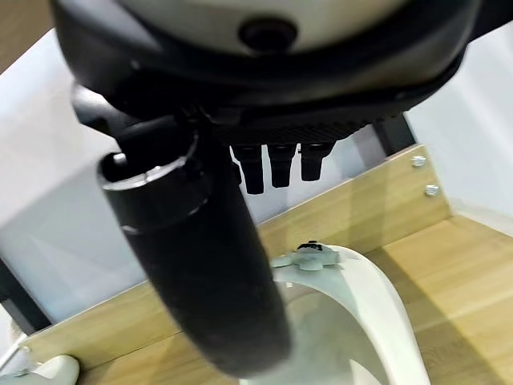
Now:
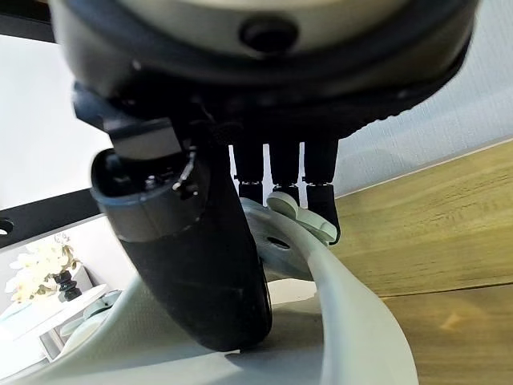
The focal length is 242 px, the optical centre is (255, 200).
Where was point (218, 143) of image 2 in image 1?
on the gripper
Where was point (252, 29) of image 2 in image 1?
on the gripper
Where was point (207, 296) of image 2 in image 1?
on the gripper
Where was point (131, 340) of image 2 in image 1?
out of view
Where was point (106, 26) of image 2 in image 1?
on the gripper
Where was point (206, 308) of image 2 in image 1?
on the gripper
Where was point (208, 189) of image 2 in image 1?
on the gripper
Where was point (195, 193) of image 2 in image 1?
on the gripper
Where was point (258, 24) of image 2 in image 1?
on the gripper
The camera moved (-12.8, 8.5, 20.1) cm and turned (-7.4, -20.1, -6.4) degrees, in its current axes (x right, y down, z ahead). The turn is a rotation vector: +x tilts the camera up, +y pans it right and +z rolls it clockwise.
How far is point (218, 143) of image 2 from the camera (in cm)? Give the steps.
In image 1: it moves with the camera, so can't triangulate
Depth by eye ≈ 6.3 cm
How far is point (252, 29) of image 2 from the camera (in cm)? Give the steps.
In image 1: it moves with the camera, so can't triangulate
Depth by eye ≈ 4.2 cm
